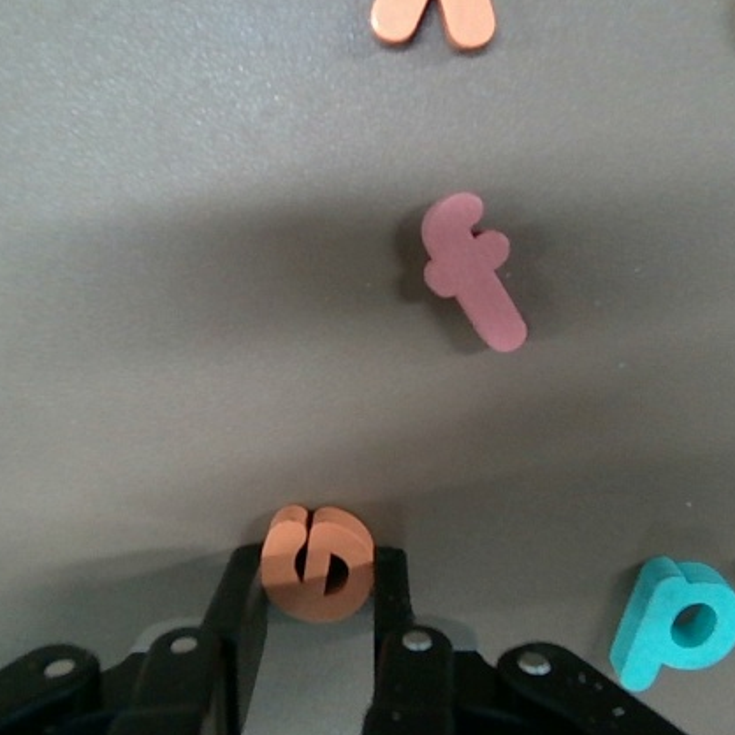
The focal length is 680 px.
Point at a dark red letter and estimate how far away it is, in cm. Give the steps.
Position in the image: (475, 271)
Opposite edges: (453, 196), (483, 342)
Size in the image = sqrt((483 - 453)**2 + (342 - 196)**2) = 149 px
True size ~ 3.0 cm
Distance = focal length * true size / size in the image = 680 * 3.0 / 149 = 13.7 cm
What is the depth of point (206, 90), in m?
0.131
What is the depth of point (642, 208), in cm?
13.9
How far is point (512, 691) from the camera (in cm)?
10.4
